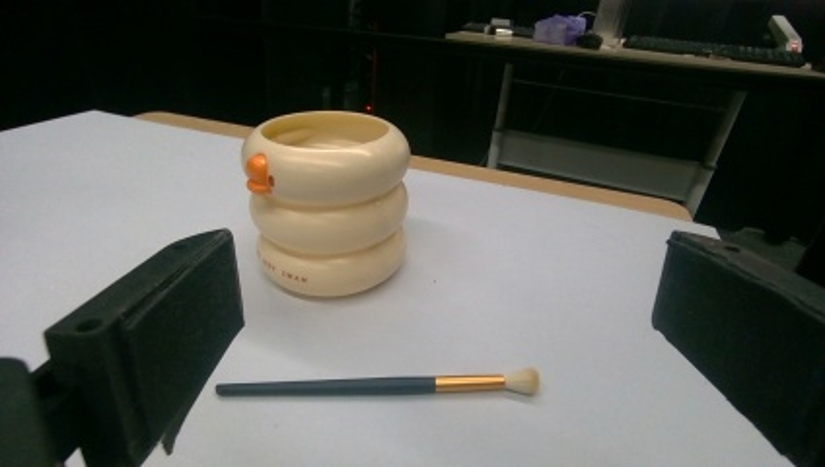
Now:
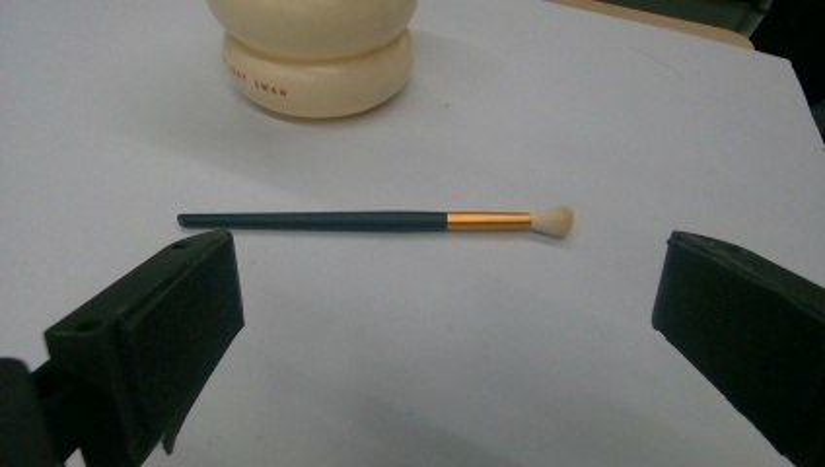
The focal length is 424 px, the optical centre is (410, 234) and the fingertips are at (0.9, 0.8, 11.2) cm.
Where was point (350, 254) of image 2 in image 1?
[356, 416]
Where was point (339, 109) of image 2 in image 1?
[348, 289]
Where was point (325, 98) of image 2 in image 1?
[337, 282]
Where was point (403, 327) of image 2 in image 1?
out of view
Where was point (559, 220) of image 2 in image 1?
[527, 380]
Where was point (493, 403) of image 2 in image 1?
out of view
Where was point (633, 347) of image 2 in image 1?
out of view
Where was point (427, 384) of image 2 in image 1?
out of view
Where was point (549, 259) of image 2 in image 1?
[523, 413]
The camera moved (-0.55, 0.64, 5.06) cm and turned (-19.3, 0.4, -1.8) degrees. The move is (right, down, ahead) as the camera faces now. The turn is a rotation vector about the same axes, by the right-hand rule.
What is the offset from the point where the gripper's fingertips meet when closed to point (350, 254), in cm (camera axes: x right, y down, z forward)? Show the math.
Same point in image 1: (356, 416)
Lens distortion: small
Without the rotation = (356, 416) rotated by (19.3, -0.4, 1.8) degrees = (354, 262)
Shift in y = 262 − 254 = 8 px, too small to triangulate
Depth by eye ≈ 16.7 cm
Right of the camera = (x − centre x) × depth ÷ focal length = (350 − 410) × 16.7 ÷ 424 = -2.4 cm
Down from the camera = (y − centre y) × depth ÷ focal length = (254 − 234) × 16.7 ÷ 424 = 0.8 cm
From the fingertips = (right, down, depth) − fingertips = (-2.4, 0.8, 16.7) − (0.9, 0.8, 11.2) = (-3.3, 0.0, 5.5) cm
Would closing now pinch that exact spot? no
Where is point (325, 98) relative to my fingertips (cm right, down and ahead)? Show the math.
Same point in image 1: (337, 282)
Lens distortion: small
Without the rotation = (337, 282) rotated by (19.3, -0.4, 1.8) degrees = (333, 135)
Shift in y = 135 − 98 = 37 px
Pixels from centre = 135 − 234 = -99 px
Depth = (focal length × move down − pixels from centre × move ahead) ÷ shift = (424 × 0.64 − (-99) × 5.06) ÷ 37 = (271.36 − (-500.94)) ÷ 37 = 772.3 ÷ 37 = 20.9 cm
Right of the camera = (x − centre x) × depth ÷ focal length = (325 − 410) × 20.9 ÷ 424 = -4.2 cm
Down from the camera = (y − centre y) × depth ÷ focal length = (98 − 234) × 20.9 ÷ 424 = -6.7 cm
From the fingertips = (right, down, depth) − fingertips = (-4.2, -6.7, 20.9) − (0.9, 0.8, 11.2) = (-5.1, -7.5, 9.7) cm
Would closing now pinch that exact spot? no
